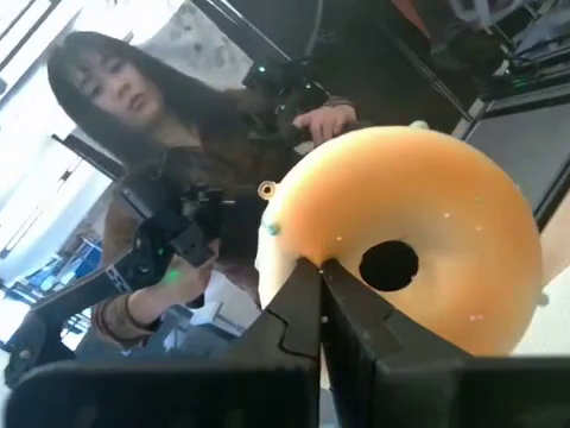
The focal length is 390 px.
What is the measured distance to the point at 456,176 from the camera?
10.8 centimetres

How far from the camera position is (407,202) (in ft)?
0.357

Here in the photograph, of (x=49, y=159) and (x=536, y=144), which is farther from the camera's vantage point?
(x=49, y=159)

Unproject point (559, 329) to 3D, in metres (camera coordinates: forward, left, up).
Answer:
(0.390, -0.279, -0.118)

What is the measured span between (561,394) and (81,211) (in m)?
3.103

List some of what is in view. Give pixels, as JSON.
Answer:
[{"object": "person", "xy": [178, 155]}]

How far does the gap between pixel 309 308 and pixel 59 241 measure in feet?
10.319

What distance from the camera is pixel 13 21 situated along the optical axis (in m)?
2.249

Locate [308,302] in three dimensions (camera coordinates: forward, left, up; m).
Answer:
(0.074, -0.004, -0.017)

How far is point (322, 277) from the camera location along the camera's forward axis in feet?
0.292

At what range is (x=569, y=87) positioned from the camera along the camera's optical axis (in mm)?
619

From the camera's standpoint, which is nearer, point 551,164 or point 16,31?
point 551,164

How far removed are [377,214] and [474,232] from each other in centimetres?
2.8

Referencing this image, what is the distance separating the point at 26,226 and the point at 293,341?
3.204 m

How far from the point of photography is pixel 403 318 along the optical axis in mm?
68

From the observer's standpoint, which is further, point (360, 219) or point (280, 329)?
point (360, 219)

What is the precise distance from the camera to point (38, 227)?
2.719 metres

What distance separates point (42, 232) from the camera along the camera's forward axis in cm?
272.9
